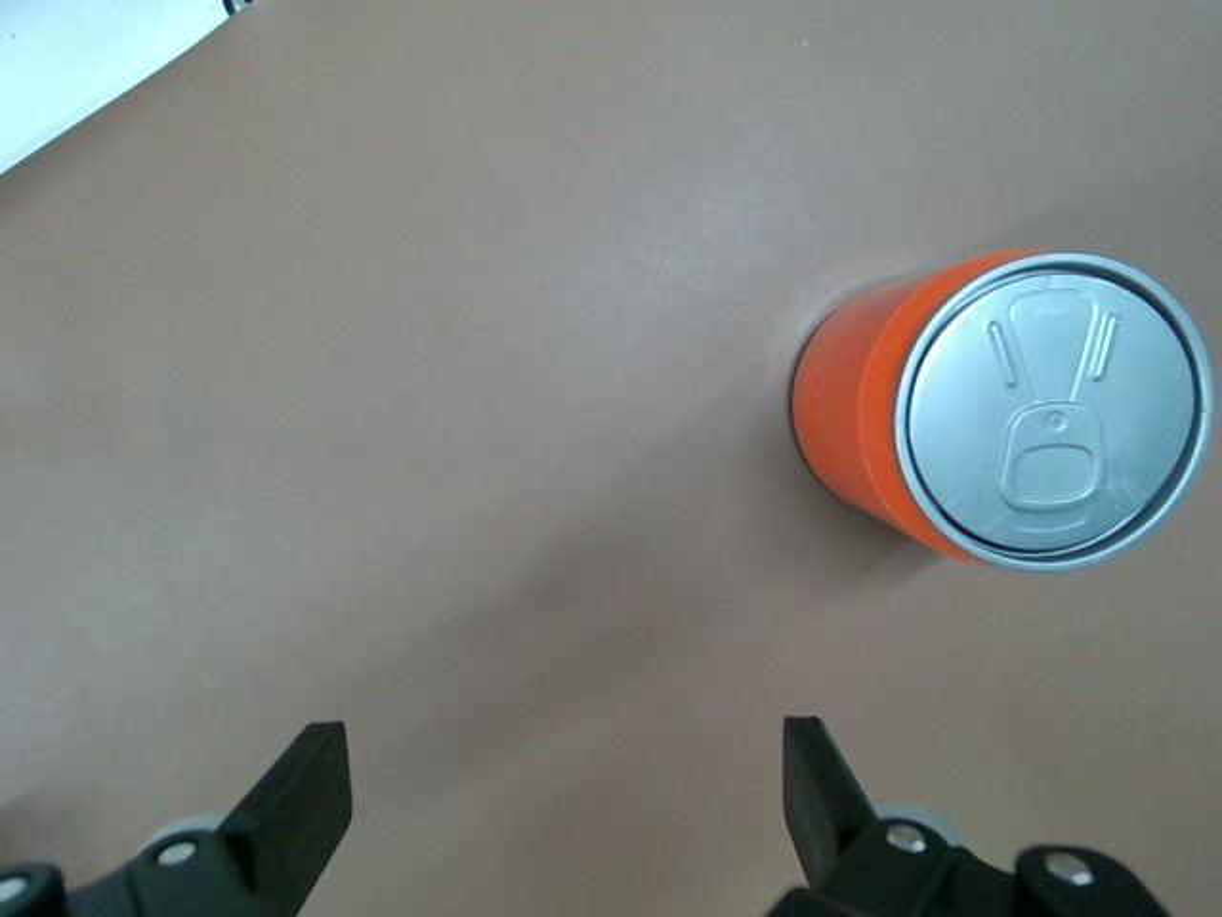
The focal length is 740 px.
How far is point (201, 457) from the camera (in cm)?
58.9
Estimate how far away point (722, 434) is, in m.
0.581
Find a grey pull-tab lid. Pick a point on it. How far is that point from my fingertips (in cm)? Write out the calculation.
Where the fingertips would meet: pixel (567, 730), depth ≈ 16.4 cm
Grey pull-tab lid: pixel (1054, 409), depth ≈ 37.6 cm
Forward = object depth − fingertip depth = 37.6 − 16.4 = 21.2 cm
Right of the fingertips ≈ 23.6 cm
Down from the fingertips ≈ -8.6 cm
Total distance = √(forward² + right² + down²) = √(21.2² + 23.6² + (-8.6)²) = 32.9 cm
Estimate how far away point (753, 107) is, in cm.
54.9
